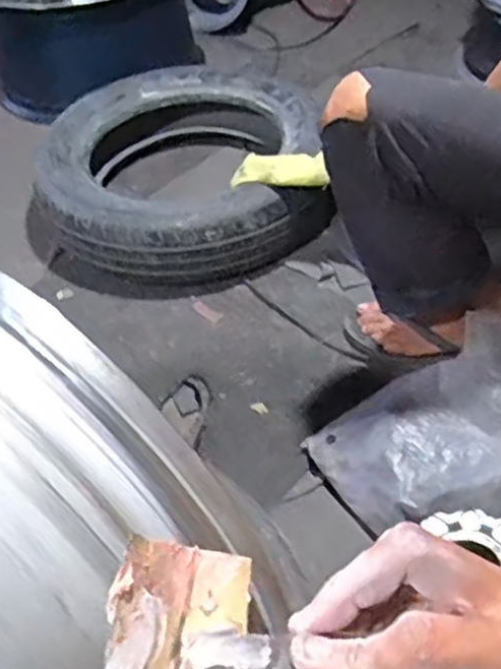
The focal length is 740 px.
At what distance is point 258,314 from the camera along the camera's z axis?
1145 mm

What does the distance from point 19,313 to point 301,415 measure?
651 mm

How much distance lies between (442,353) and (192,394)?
0.355 metres

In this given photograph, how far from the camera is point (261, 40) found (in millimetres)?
1772

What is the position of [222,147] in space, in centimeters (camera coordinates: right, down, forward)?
(-5.5, -36.7, 145.1)

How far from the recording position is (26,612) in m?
0.376

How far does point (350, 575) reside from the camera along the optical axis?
0.283 m

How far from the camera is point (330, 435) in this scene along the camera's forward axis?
0.935 meters

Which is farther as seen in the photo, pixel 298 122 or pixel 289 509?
pixel 298 122

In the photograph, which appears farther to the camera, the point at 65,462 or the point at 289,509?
the point at 289,509

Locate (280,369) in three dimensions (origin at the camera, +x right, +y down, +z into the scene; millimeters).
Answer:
(45, 51, 1071)

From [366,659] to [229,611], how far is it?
0.173ft

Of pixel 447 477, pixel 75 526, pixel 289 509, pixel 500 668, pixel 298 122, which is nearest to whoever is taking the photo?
pixel 500 668

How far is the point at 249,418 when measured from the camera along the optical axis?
1.009 meters

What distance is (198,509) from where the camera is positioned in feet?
1.384

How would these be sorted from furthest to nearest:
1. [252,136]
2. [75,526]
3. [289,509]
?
[252,136] > [289,509] > [75,526]

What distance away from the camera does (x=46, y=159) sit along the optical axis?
1218mm

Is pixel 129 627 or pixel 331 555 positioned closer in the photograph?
pixel 129 627

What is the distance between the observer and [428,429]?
0.887m

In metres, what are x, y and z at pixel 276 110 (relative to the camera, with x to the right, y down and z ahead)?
(0.047, -0.397, 1.300)

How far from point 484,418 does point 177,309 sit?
51.8 centimetres

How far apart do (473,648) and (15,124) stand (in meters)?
1.513

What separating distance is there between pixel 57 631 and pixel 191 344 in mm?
743
